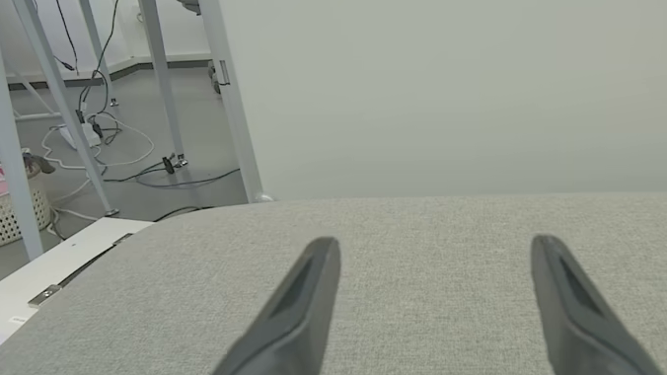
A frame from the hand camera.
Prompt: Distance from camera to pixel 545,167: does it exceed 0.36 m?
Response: Yes.

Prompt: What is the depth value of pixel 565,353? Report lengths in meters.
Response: 0.078

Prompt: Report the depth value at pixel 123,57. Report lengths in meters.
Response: 3.191

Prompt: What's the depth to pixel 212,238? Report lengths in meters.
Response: 0.468

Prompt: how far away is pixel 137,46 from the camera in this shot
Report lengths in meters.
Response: 3.202

